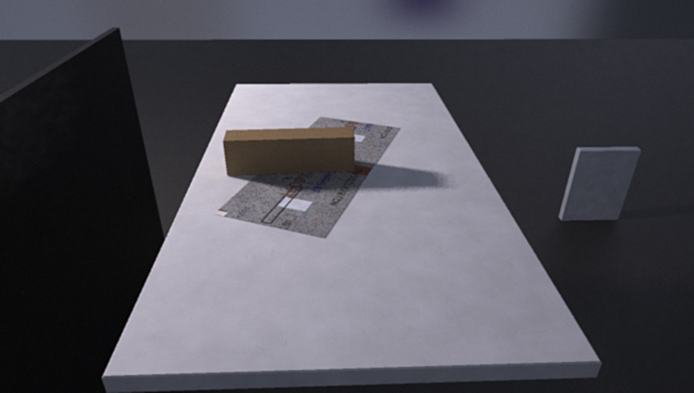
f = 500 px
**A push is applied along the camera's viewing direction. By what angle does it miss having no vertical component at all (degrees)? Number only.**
30

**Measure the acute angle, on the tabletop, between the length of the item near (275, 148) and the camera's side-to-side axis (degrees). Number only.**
5

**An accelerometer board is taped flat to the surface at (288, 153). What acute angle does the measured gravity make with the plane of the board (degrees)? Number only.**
0

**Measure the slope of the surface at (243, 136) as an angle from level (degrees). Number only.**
1

